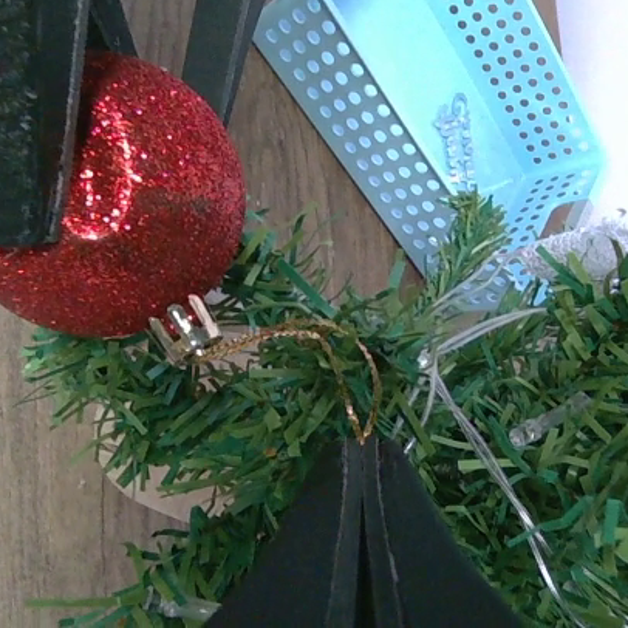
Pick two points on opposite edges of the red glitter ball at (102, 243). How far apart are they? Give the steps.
Actual span ~ 4.5 cm
Opposite edges: (48, 326), (200, 98)
Apparent span = sqrt((200 - 48)**2 + (326 - 98)**2) = 274 px
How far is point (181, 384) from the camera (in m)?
0.13
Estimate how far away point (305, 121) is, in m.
0.43
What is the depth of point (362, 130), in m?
0.40
